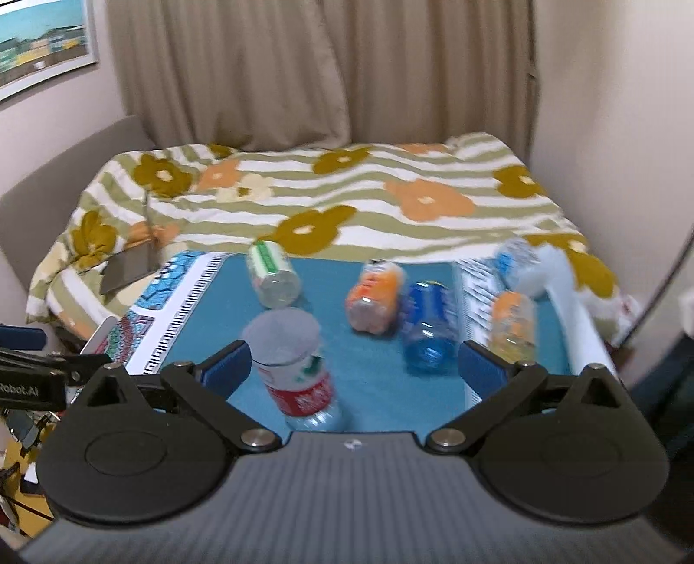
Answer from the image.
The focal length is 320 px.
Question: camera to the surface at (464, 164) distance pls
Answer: 122.4 centimetres.

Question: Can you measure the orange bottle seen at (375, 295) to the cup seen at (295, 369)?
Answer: 16.2 centimetres.

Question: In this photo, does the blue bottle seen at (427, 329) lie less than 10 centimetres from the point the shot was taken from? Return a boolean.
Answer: False

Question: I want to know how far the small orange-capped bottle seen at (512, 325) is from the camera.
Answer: 31.2 centimetres.

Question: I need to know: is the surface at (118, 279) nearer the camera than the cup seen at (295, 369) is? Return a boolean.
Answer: False

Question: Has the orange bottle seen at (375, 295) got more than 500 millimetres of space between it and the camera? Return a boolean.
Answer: False

